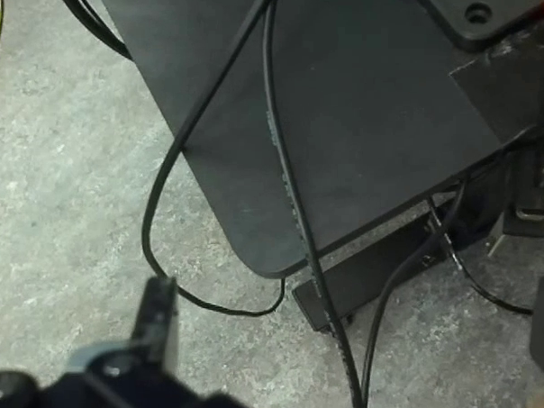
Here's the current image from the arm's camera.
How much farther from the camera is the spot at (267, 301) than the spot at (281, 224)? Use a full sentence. The spot at (267, 301) is more remote from the camera than the spot at (281, 224) by 75.3 cm.
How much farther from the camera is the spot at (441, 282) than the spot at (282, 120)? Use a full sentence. The spot at (441, 282) is more remote from the camera than the spot at (282, 120) by 68.6 cm.
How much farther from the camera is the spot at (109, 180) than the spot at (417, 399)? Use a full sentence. The spot at (109, 180) is more remote from the camera than the spot at (417, 399) by 23.0 cm.
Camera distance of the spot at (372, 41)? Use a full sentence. Seen from the camera, the spot at (372, 41) lies at a depth of 32.9 cm.
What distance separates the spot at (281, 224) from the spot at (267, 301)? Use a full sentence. The real-world distance between the spot at (281, 224) and the spot at (267, 301) is approximately 76.7 cm.
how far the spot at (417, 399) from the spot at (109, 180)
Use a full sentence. The distance separating the spot at (417, 399) and the spot at (109, 180) is roughly 64.7 cm.
